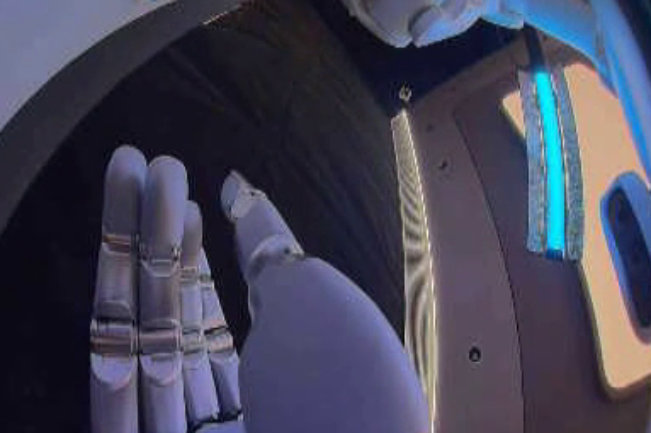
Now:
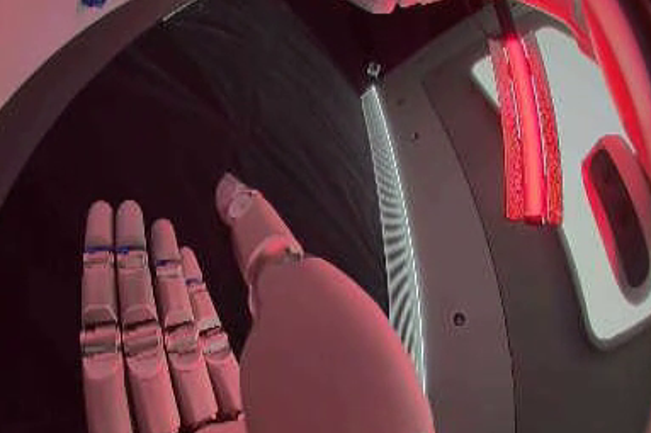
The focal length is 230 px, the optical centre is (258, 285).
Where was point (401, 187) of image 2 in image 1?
[426, 213]
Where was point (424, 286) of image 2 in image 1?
[441, 317]
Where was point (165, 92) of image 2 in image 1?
[200, 93]
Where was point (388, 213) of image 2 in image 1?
[411, 238]
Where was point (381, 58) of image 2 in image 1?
[412, 82]
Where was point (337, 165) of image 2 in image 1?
[363, 185]
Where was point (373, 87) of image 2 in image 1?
[403, 110]
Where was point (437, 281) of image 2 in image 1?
[455, 312]
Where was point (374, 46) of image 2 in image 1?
[406, 70]
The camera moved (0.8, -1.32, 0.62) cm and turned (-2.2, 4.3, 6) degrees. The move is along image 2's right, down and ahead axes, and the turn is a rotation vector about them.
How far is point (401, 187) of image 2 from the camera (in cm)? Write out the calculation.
Same point in image 1: (426, 213)
Lens distortion: too large to triangulate
Depth by eye ≈ 168.1 cm
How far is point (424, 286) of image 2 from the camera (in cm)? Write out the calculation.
Same point in image 1: (441, 317)
Lens distortion: too large to triangulate
Depth by eye ≈ 133.5 cm
